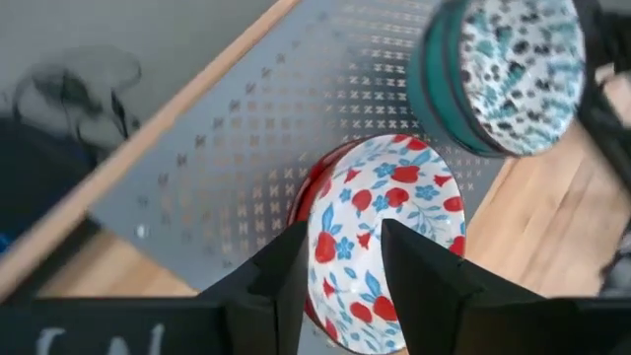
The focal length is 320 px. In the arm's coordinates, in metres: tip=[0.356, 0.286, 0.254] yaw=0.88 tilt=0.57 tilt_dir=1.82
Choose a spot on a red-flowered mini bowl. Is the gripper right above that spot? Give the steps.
Red-flowered mini bowl: at (392, 181)
Where the gripper would land: (274, 224)
Offset right in the picture: about 0.072 m
Offset up in the picture: about 0.029 m
Picture right, in the arm's axes = (cos(yaw), sin(yaw)) = (cos(0.88), sin(0.88)) = (0.637, 0.771)
Picture up, in the arm's axes = (-sin(yaw), cos(yaw)) = (-0.771, 0.637)
Move = offset right * picture right + offset up * picture up = 0.072 * (0.637, 0.771) + 0.029 * (-0.771, 0.637) = (0.024, 0.074) m
New position = tip + move = (0.356, 0.286) + (0.024, 0.074) = (0.380, 0.360) m
Length of the move = sqrt(0.024^2 + 0.074^2) = 0.078 m
Lined up (within 0.02 m)? 0.078 >= 0.02, so no
